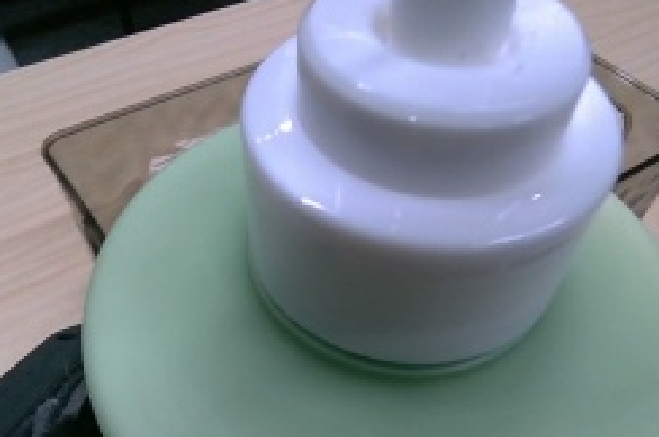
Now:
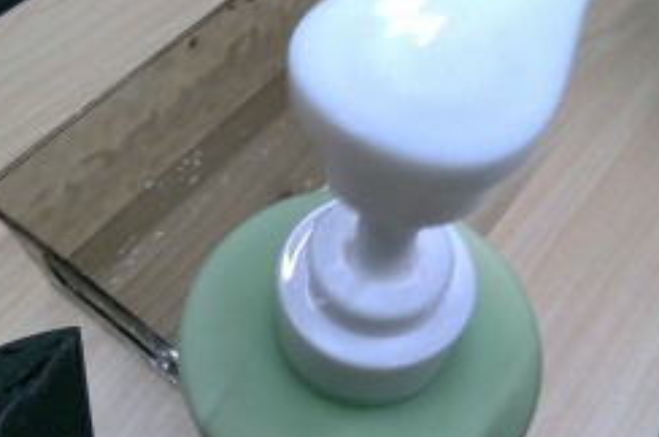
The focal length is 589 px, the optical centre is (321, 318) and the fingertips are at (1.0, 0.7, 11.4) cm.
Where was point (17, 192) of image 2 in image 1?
[86, 156]
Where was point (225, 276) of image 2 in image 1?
[204, 164]
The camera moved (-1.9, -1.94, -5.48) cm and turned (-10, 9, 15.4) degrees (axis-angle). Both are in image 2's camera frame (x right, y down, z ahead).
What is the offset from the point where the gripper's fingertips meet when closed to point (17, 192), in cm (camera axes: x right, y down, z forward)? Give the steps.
Same point in image 1: (86, 156)
Lens distortion: small
Without the rotation = (86, 156) rotated by (10, -9, -15.4) degrees = (-103, 114)
Shift in x = -103 - 17 = -120 px
Pixels from centre = -103 - 321 = -424 px
Depth = (focal length × move right - pixels from centre × move ahead) / shift = (589 × (-1.9) - (-424) × (-5.48)) / (-120) = (-1119.1 - 2323.52) / (-120) = -3442.62 / (-120) = 28.7 cm
Right of the camera ≈ -15.0 cm
Down from the camera ≈ -6.2 cm
Offset = (right, down, depth) - fingertips = (-15.0, -6.2, 28.7) - (1.0, 0.7, 11.4) = (-16.0, -6.9, 17.3) cm
Between the fingers? no
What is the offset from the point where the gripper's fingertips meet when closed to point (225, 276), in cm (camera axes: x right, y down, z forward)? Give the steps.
Same point in image 1: (204, 164)
Lens distortion: small
Without the rotation = (204, 164) rotated by (10, -9, -15.4) degrees = (38, 93)
Shift in x = 38 - 225 = -187 px
Pixels from centre = 38 - 321 = -283 px
Depth = (focal length × move right - pixels from centre × move ahead) / shift = (589 × (-1.9) - (-283) × (-5.48)) / (-187) = (-1119.1 - 1550.84) / (-187) = -2669.94 / (-187) = 14.3 cm
Right of the camera = (x - centre x) × depth / focal length = (225 - 321) × 14.3 / 589 = -2.3 cm
Down from the camera = (y - centre y) × depth / focal length = (276 - 318) × 14.3 / 589 = -1.0 cm
Offset = (right, down, depth) - fingertips = (-2.3, -1.0, 14.3) - (1.0, 0.7, 11.4) = (-3.3, -1.7, 2.9) cm
Between the fingers? no
